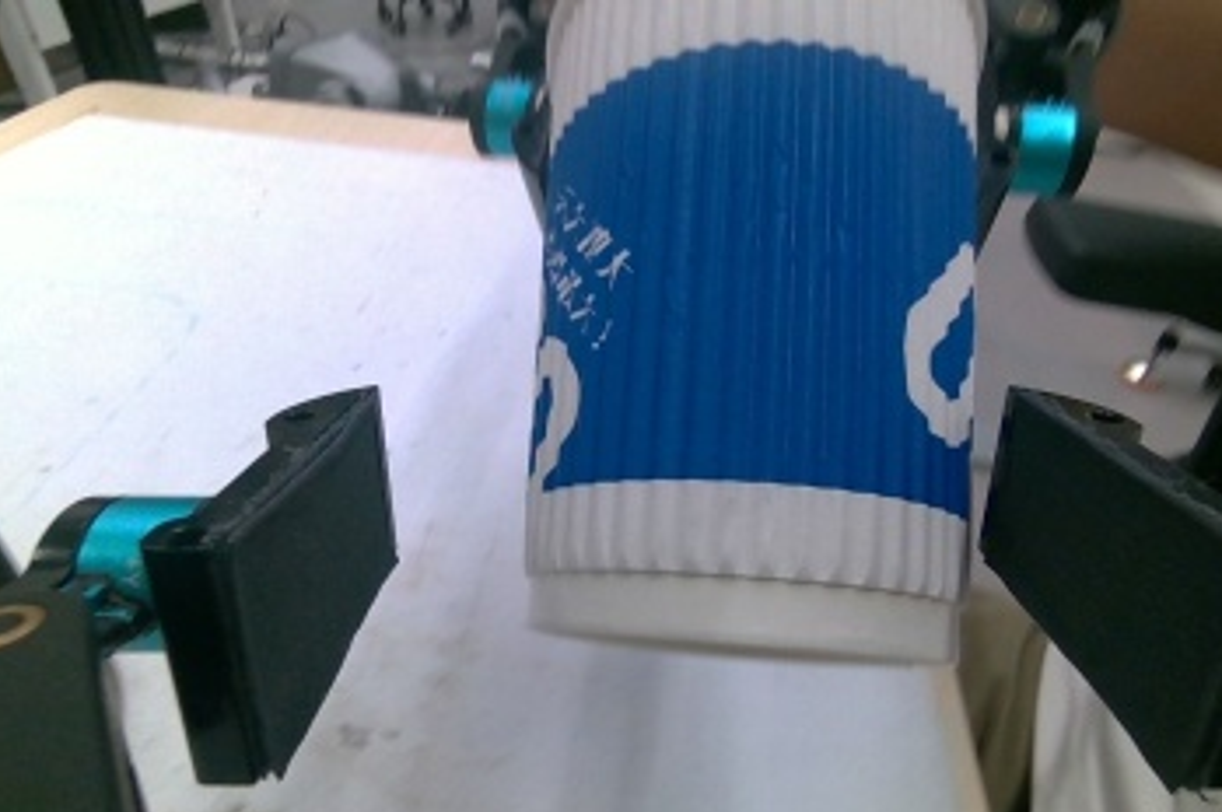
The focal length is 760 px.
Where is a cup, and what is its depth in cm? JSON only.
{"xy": [751, 484], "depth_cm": 8.2}
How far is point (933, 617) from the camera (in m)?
0.085
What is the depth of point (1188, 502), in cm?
7.0
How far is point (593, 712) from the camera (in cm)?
21.5
